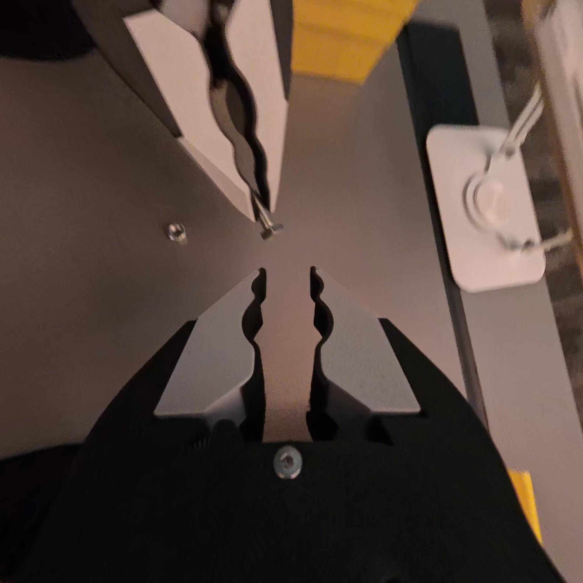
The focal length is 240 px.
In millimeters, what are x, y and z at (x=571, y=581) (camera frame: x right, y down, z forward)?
(348, 361, 305)

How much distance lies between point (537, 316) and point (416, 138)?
301 millimetres

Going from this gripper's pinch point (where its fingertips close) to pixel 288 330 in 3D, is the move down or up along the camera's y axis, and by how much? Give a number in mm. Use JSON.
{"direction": "down", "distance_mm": 55}

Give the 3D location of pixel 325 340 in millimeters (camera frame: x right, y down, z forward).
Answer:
(12, 17, 85)

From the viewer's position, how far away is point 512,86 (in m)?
1.486

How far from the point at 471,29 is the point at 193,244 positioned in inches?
21.14

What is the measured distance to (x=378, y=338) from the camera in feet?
0.281

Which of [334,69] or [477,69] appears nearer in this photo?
[334,69]

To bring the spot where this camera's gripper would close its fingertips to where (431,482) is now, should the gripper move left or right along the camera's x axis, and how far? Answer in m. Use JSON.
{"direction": "right", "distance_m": 0.029}

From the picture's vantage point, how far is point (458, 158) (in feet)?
1.111

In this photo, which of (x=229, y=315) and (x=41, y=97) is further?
(x=41, y=97)

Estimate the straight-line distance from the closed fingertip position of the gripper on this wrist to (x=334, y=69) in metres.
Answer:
0.296

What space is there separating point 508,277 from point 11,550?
1.843 ft

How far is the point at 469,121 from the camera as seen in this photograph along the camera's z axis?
357mm

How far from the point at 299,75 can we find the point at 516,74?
2130mm

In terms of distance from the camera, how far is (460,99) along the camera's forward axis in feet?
1.172

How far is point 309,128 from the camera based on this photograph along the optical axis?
0.966 feet

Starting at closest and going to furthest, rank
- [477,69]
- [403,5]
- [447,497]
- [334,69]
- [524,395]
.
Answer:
[447,497]
[403,5]
[334,69]
[524,395]
[477,69]

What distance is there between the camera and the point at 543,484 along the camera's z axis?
31.3 centimetres

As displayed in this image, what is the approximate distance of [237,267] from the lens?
0.842 ft

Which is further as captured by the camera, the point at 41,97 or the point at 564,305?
the point at 564,305

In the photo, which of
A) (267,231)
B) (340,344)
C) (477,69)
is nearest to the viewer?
(340,344)

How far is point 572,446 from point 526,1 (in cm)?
50.8

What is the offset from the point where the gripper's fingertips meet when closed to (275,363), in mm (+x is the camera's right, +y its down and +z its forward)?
(-15, 88, 101)

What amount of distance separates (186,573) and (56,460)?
244mm

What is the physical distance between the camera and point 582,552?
1.031 ft

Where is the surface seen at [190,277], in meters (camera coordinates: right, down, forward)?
(-0.101, -0.014, 0.244)
